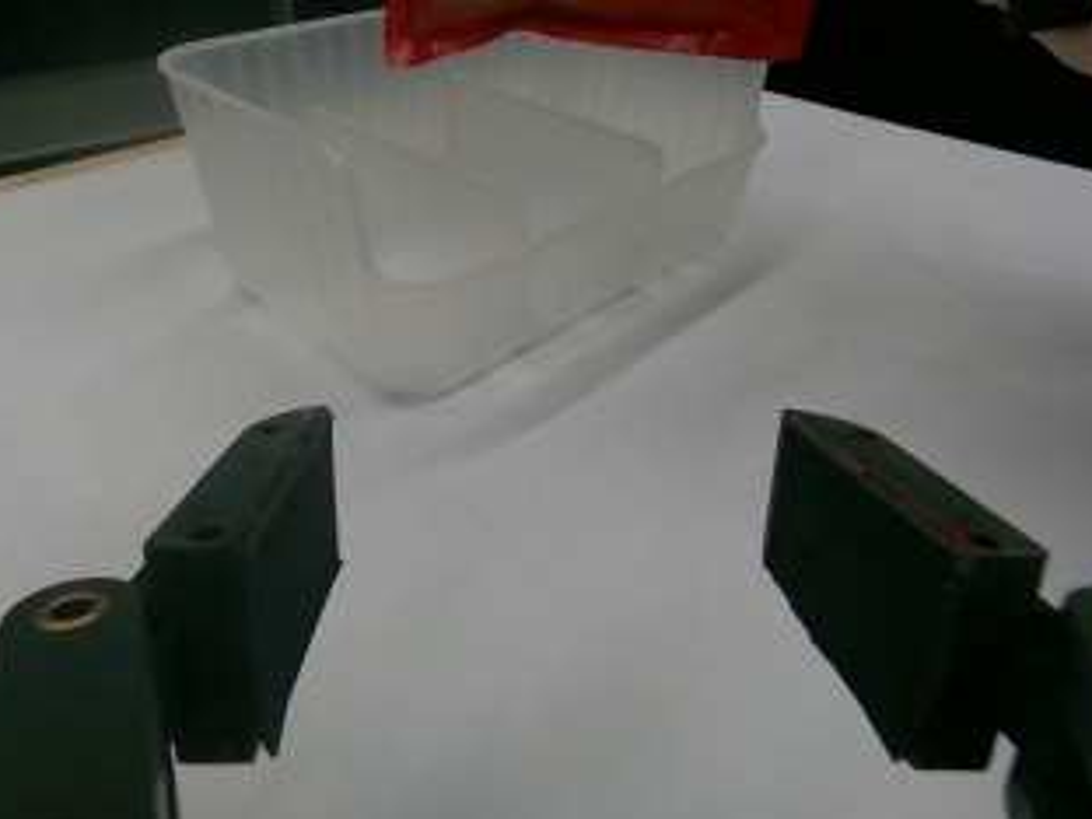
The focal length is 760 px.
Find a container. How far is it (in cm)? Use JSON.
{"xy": [456, 197], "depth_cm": 27.8}
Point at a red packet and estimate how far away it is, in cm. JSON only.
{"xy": [754, 43], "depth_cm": 27.3}
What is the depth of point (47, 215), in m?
0.375
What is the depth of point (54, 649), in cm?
6.1
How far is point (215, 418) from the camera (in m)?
0.263
